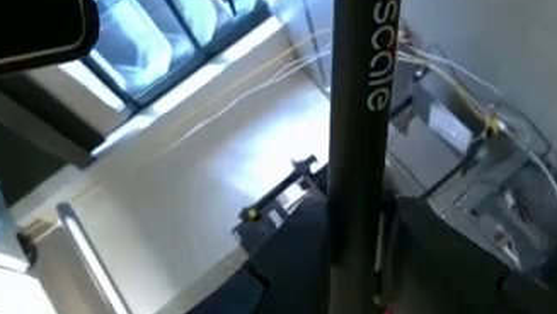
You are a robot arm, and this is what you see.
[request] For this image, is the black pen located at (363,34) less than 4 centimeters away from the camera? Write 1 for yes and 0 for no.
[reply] 0
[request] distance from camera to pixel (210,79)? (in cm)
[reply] About 500.9 centimeters.
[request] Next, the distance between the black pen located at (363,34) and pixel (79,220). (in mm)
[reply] About 4888 millimeters.
